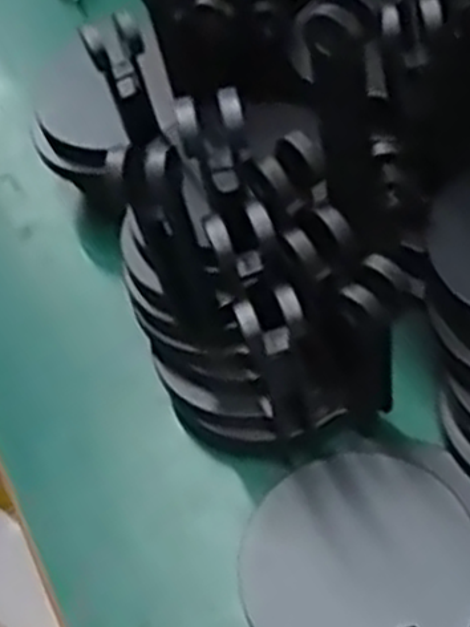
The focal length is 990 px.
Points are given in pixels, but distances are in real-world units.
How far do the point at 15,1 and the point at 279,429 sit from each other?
1.326 ft

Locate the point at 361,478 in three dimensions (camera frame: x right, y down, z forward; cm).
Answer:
(5.6, 7.3, 44.0)

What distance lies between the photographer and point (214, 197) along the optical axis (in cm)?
38.8

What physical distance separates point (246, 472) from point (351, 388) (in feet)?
0.223

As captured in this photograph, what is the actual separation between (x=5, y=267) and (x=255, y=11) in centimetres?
20.2

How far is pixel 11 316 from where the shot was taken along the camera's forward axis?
551 millimetres

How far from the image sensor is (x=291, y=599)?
0.419 metres

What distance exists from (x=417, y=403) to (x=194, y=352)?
4.16 inches

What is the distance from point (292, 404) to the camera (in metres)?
0.452

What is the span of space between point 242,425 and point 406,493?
78 mm

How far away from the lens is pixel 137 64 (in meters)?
0.446

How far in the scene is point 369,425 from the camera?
0.460 metres

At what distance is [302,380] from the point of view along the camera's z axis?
44.8cm

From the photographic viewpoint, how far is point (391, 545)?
0.425 meters

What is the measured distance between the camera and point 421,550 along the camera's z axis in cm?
42.1

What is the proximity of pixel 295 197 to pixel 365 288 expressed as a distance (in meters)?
0.044

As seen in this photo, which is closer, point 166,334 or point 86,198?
point 166,334

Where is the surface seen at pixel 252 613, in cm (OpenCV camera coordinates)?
(0.8, 12.4, 41.8)

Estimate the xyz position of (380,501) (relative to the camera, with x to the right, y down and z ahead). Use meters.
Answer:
(0.063, 0.082, 0.435)

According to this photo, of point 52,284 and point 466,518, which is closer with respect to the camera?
point 466,518
